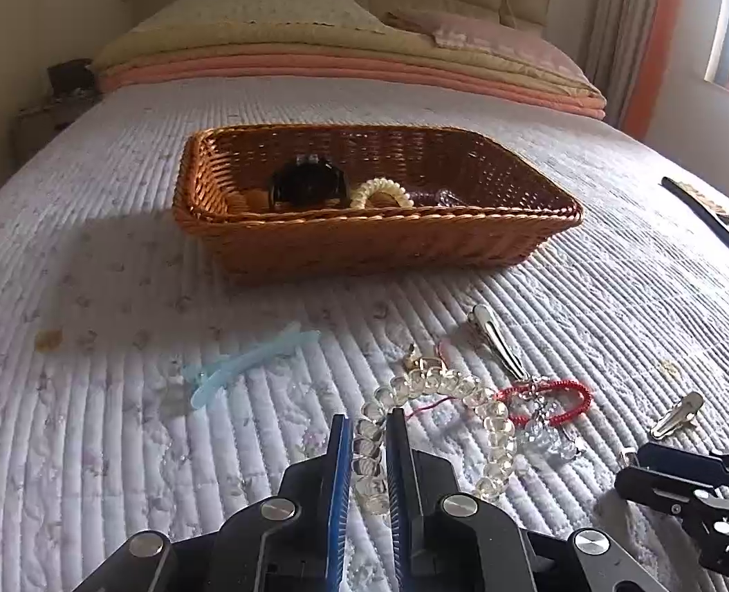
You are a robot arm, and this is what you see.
Question: Point to the light blue clip, then give the depth in centimeters. Don't guess: give "missing" if it isn't shown.
Answer: <247, 364>, 20.8 centimetres

Question: Which is closer to the camera if you compare the point at <586, 3> and the black watch seen at <305, 184>? Don't guess: give "missing" if it isn't shown.
Answer: The black watch seen at <305, 184>

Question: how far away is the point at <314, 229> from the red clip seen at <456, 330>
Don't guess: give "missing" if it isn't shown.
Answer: missing

Question: Which object, the point at <586, 62> or the point at <686, 586>, has more distance to the camera?
Answer: The point at <586, 62>

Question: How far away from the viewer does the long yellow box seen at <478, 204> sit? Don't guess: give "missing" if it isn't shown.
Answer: missing

Question: Depth estimate for the point at <238, 431>, please.
Answer: 18.2 centimetres

